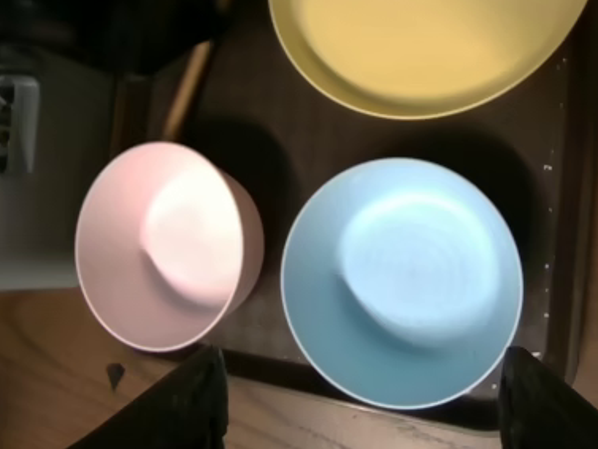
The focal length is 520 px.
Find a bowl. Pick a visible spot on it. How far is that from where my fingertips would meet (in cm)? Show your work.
Where the fingertips would meet: pixel (355, 391), depth ≈ 9.5 cm
Bowl: pixel (402, 278), depth ≈ 29.2 cm
Ahead = object depth − fingertip depth = 29.2 − 9.5 = 19.7 cm
Right of the fingertips ≈ 2.6 cm
Down from the fingertips ≈ 0.8 cm
Distance = √(ahead² + right² + down²) = √(19.7² + 2.6² + 0.8²) = 19.9 cm
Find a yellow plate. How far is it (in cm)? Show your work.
Location: (427, 7)
Edges: (273, 19), (576, 19)
Size in the image = 576 − 273 = 303 px
Real size ≈ 17.1 cm
Distance from the camera = focal length × real size ÷ size in the image = 520 × 17.1 ÷ 303 = 29.3 cm
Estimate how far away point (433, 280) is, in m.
0.286
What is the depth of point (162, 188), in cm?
33.2
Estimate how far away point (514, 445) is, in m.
0.083
